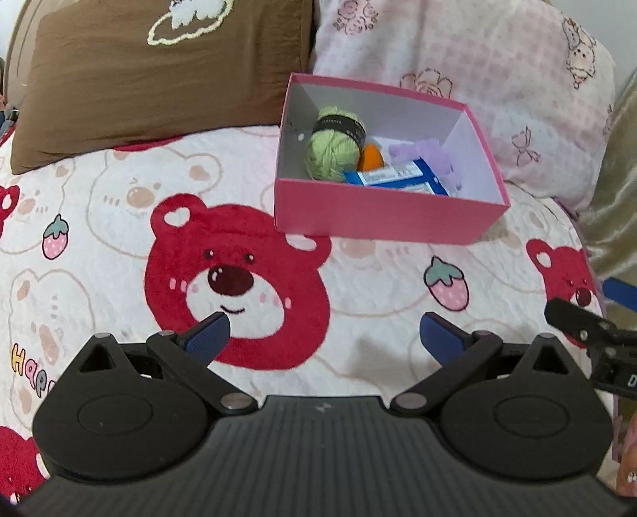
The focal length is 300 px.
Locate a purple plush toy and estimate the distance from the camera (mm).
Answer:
[424, 153], 424 mm

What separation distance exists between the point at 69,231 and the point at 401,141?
1.825ft

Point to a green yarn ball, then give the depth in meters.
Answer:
[333, 149], 0.365 meters

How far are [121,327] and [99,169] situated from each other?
10.97 inches

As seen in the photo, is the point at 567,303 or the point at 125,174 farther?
the point at 125,174

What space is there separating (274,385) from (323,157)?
27.5cm

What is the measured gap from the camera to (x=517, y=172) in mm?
449

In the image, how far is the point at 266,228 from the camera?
36.9 centimetres

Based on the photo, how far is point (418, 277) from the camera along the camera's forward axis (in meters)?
0.365

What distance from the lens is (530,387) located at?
55 millimetres

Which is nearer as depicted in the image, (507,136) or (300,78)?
(300,78)

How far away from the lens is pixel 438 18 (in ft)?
1.074

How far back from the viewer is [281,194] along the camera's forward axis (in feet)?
0.980

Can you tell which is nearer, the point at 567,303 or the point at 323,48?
the point at 567,303

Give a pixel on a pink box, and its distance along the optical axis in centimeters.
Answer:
(382, 217), 33.6 centimeters

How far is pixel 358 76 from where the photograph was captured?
406 millimetres

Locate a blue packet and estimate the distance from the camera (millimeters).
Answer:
(398, 179), 372 millimeters

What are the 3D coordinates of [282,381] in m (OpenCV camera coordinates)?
(-0.040, 0.139, 0.278)

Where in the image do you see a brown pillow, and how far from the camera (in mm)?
(159, 76), 354 mm

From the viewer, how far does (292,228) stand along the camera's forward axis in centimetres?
36.0

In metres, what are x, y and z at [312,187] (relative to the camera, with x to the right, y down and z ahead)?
(-0.009, -0.056, 0.289)

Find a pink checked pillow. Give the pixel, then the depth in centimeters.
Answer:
[478,76], 37.9 centimeters

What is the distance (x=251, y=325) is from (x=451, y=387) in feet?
0.892
